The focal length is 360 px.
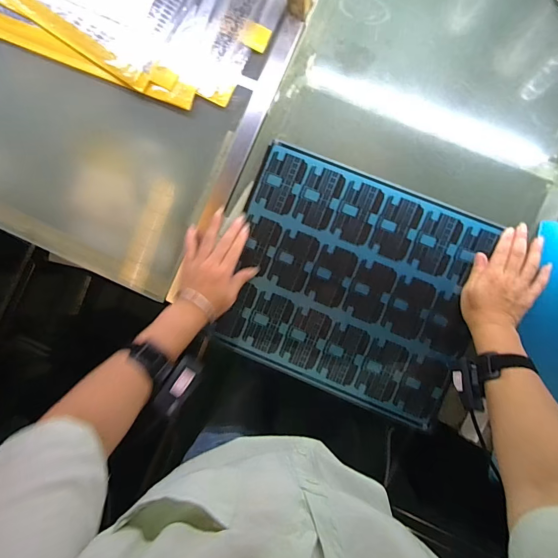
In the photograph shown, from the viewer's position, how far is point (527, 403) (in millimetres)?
388

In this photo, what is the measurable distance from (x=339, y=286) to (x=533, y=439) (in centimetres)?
29.8

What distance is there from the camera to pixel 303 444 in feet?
1.727

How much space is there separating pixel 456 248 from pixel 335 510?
1.354 feet

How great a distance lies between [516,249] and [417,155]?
20.0 centimetres

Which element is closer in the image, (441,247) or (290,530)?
(290,530)

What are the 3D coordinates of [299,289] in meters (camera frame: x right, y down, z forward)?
(0.032, 0.016, 0.571)

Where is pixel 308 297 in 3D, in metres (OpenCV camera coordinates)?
(0.046, 0.029, 0.570)

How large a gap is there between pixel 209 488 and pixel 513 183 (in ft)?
1.919

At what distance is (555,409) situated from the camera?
0.385 m

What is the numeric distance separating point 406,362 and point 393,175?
0.292 m

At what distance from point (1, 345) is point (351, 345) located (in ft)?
3.699

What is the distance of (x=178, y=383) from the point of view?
1.454ft

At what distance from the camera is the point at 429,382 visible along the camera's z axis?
1.835ft

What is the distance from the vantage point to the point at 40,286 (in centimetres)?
118.1

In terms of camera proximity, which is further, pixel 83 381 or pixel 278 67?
pixel 278 67

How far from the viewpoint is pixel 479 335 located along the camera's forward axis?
49.7 cm

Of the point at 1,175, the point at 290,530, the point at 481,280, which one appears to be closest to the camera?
the point at 290,530

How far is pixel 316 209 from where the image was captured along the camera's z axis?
1.854 ft

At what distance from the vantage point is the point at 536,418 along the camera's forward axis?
1.228ft

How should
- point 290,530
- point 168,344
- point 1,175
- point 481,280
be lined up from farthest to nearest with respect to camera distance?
point 1,175 > point 481,280 > point 168,344 > point 290,530

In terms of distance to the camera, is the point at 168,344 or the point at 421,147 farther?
the point at 421,147

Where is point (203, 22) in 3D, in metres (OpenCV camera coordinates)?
(-0.117, -0.397, 0.560)
